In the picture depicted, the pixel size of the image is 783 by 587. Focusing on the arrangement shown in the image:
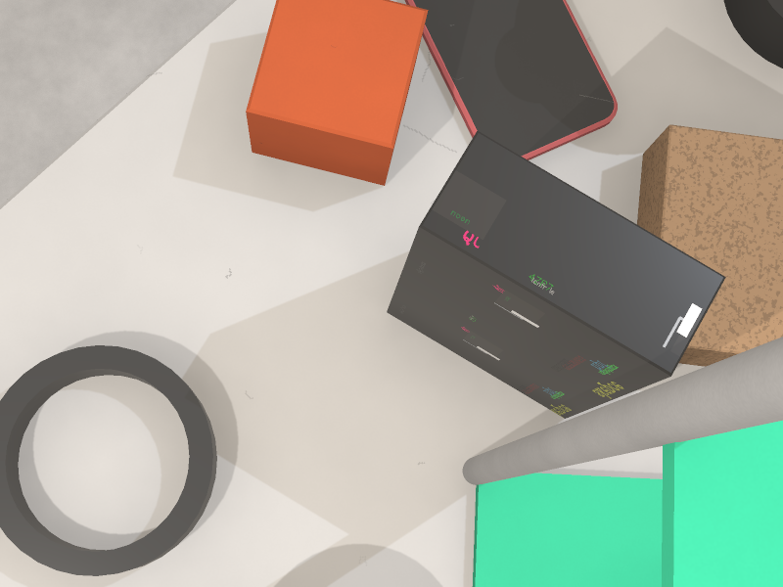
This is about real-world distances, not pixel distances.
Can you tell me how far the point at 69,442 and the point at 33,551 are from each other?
0.05 meters

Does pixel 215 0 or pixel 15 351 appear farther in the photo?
pixel 215 0

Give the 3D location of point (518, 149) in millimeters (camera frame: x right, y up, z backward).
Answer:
(58, 66, -590)

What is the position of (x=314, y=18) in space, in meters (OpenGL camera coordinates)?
(-0.032, 0.115, -0.538)

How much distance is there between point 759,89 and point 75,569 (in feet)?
1.25

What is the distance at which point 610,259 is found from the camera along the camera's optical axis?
1.356 feet

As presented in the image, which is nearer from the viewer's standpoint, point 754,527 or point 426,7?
point 754,527

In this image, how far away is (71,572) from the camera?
53.0cm

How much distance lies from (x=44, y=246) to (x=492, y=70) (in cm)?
21.9

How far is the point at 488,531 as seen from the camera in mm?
559

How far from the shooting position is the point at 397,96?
1.752 ft

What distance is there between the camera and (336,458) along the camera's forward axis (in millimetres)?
569

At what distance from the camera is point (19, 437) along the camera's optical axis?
555 mm

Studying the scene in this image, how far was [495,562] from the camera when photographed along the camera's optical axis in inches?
21.91

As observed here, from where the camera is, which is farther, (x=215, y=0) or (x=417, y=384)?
(x=215, y=0)

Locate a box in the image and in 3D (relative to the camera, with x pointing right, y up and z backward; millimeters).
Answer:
(548,285), at (50, 3, -411)

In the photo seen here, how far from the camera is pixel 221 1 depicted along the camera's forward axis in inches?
57.91
